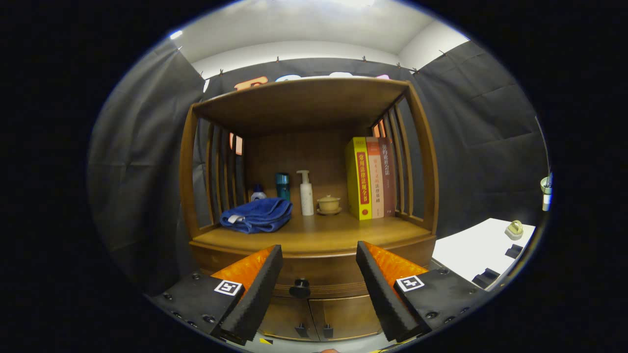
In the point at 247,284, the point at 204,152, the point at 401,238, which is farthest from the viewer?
the point at 204,152

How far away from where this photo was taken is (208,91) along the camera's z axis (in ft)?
3.266

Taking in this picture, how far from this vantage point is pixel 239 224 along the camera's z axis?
0.391 metres

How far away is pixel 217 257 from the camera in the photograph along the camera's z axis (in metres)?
0.274

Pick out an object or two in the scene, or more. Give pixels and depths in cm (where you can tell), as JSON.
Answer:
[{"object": "small lidded tea bowl", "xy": [328, 203], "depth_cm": 57.4}, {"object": "wooden cabinet", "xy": [314, 235], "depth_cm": 37.4}, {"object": "white pump bottle", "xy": [306, 193], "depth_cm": 61.0}, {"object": "white table", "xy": [478, 250]}, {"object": "shelf roof", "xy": [304, 100], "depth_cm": 38.0}, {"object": "folded blue towel", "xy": [257, 215], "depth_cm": 40.2}]

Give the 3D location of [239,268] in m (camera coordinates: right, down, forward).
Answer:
(-0.057, 0.071, 0.090)

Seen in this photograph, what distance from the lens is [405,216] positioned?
38.6 cm

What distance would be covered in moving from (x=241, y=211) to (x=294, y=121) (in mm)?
388

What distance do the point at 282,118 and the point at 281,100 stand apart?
0.408 ft

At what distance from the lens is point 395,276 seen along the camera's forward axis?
7.7cm

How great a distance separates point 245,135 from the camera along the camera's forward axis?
1.990 feet

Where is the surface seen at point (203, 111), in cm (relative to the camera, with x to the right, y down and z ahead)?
(-32.3, -23.3, 32.1)

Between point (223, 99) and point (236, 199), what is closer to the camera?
point (223, 99)

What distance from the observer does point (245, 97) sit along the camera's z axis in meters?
0.316

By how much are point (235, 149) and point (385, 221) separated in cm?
60.4

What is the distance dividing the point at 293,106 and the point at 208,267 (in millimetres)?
551

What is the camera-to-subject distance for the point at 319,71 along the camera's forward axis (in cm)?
101.5

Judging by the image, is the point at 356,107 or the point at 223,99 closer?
the point at 223,99
